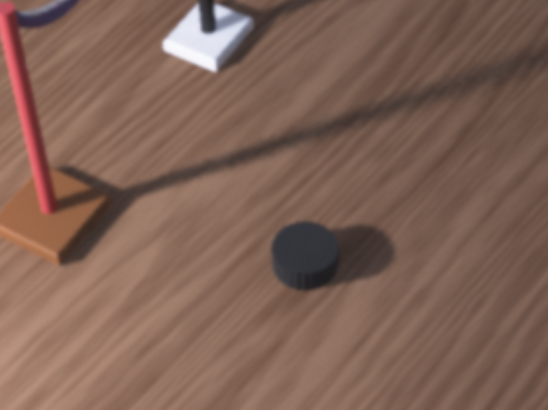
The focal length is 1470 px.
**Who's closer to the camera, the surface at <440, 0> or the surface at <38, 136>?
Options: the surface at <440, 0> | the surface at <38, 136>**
the surface at <38, 136>

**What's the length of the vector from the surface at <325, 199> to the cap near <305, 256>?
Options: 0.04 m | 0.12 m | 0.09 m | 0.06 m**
0.09 m

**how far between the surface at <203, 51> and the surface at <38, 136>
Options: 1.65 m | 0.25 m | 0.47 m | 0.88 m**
0.25 m

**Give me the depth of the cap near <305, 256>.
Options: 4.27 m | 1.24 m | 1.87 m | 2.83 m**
1.24 m

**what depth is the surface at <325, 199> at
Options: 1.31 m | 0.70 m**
1.31 m

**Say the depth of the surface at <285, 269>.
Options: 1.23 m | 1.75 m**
1.23 m

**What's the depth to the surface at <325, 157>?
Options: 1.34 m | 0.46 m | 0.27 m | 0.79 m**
1.34 m

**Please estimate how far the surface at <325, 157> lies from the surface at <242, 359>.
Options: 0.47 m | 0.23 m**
0.23 m

